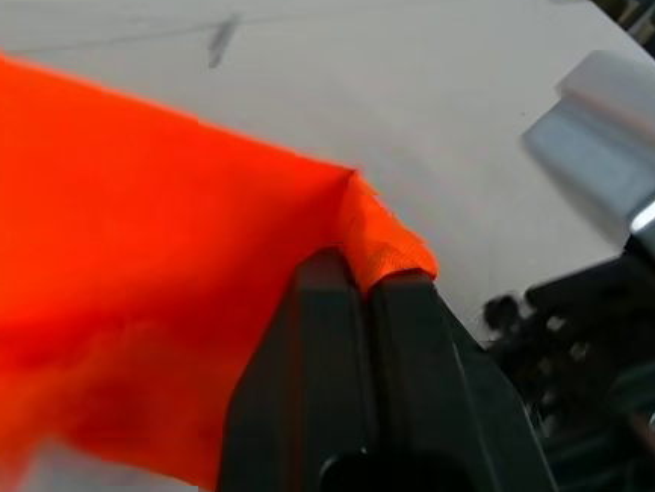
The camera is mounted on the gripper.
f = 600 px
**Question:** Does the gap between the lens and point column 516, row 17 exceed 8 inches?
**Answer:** Yes

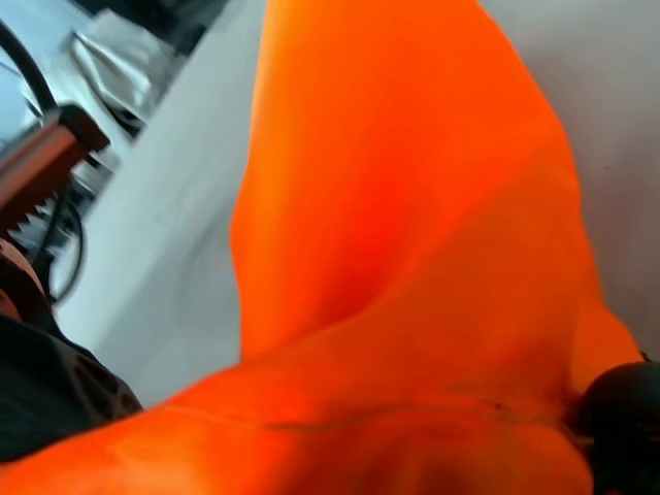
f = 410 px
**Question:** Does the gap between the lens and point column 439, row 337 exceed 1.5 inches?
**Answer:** Yes

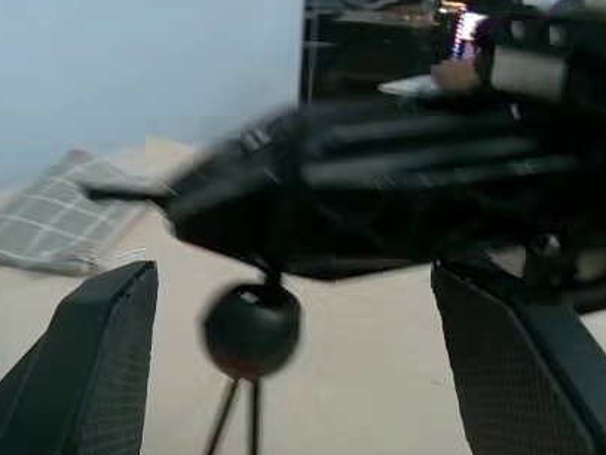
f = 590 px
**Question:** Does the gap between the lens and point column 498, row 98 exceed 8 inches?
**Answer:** No

